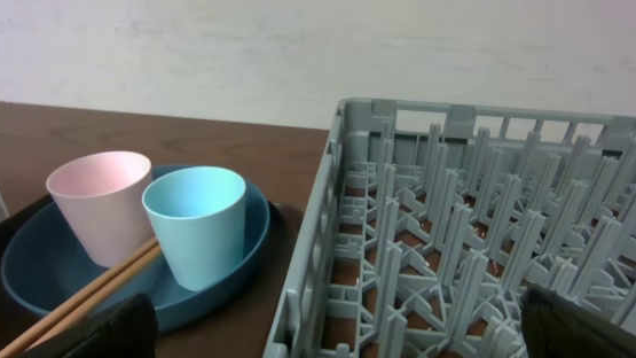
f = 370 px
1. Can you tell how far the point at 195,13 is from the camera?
Somewhere near 56.7 centimeters.
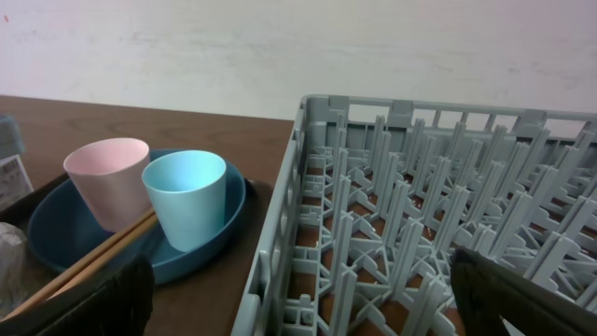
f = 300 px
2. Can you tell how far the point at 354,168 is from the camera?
Somewhere near 42.4 centimeters.
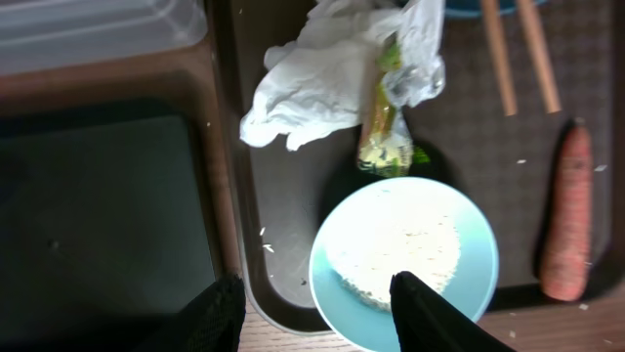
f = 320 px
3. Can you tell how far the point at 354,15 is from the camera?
Somewhere near 19.0 centimeters.
